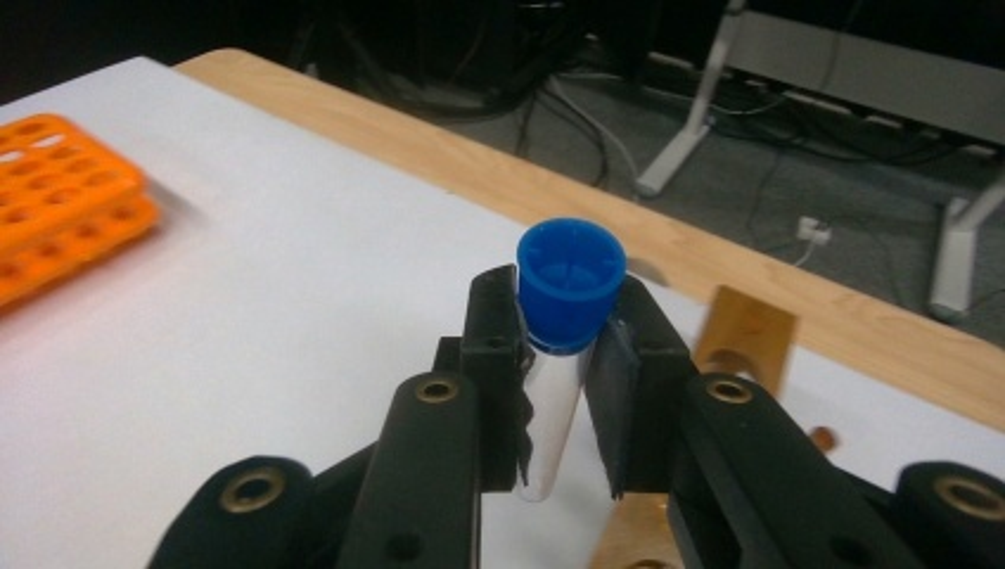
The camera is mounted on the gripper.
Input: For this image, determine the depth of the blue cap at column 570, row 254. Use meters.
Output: 0.085 m
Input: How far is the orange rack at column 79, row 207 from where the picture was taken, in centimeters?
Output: 30.3 cm
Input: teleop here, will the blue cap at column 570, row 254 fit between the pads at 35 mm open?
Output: Yep
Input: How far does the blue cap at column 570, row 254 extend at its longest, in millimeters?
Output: 22 mm
